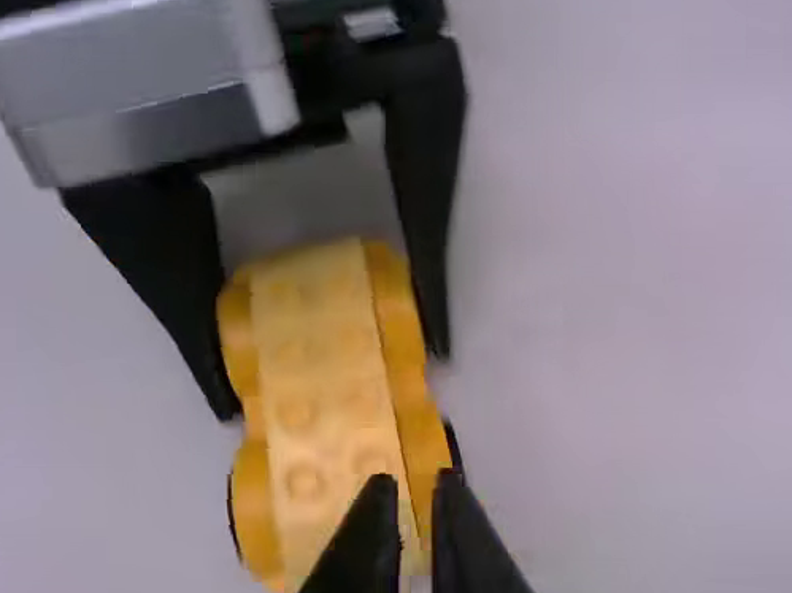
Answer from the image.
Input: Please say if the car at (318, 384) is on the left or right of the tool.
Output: Left, no doubt.
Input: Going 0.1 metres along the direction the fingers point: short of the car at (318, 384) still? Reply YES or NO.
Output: NO
